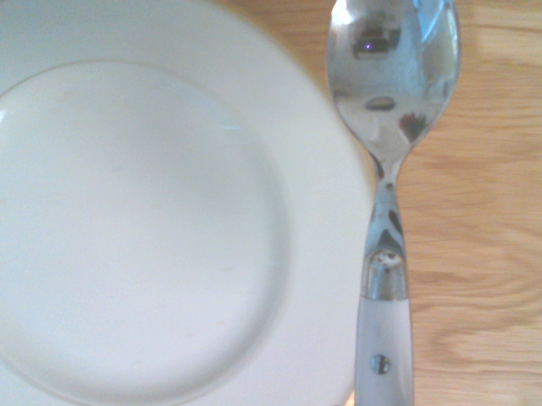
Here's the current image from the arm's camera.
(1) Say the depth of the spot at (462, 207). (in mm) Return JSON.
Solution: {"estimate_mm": 248}
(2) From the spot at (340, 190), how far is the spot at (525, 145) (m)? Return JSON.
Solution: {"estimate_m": 0.092}
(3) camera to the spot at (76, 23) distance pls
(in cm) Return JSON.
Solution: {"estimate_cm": 23.9}
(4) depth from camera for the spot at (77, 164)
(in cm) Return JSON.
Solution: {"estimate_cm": 25.3}
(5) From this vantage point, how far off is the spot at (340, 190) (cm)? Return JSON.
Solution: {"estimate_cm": 23.9}
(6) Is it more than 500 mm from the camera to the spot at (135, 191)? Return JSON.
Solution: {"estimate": false}
